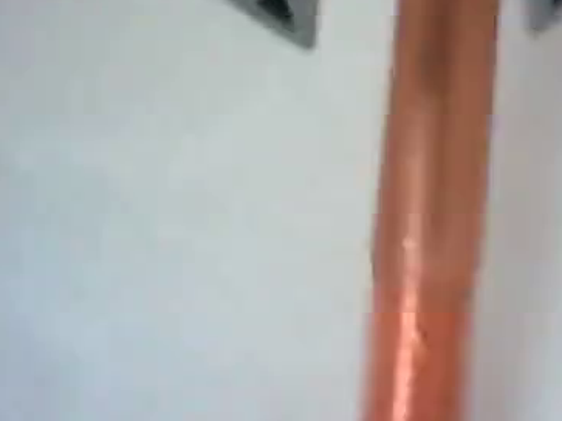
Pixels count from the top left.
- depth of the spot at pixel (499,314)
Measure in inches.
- 7.7 inches, roughly.
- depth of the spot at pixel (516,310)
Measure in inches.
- 7.7 inches, roughly.
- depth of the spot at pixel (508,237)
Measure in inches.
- 7.1 inches, roughly.
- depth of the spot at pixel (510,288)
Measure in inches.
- 7.5 inches, roughly.
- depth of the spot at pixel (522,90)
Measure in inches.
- 6.3 inches, roughly.
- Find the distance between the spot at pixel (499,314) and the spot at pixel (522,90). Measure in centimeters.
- approx 6.5 centimeters
